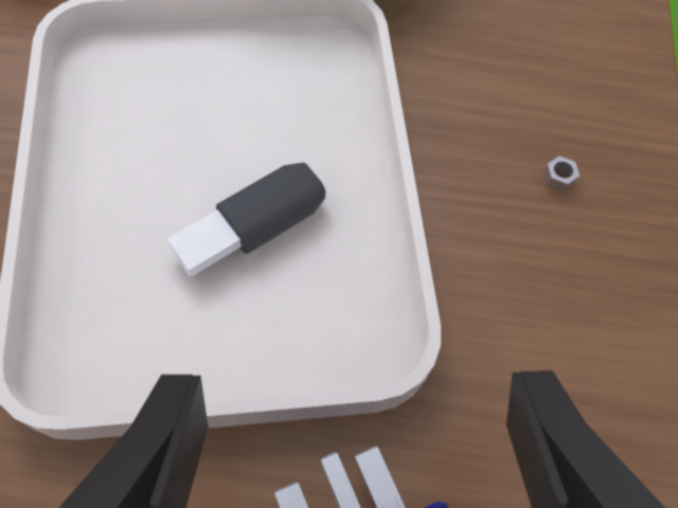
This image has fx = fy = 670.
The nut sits 0.226m from the camera.
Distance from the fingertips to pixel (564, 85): 0.155m.
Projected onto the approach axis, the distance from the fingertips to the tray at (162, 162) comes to 0.088m.
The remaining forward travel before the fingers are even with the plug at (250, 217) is 0.060m.
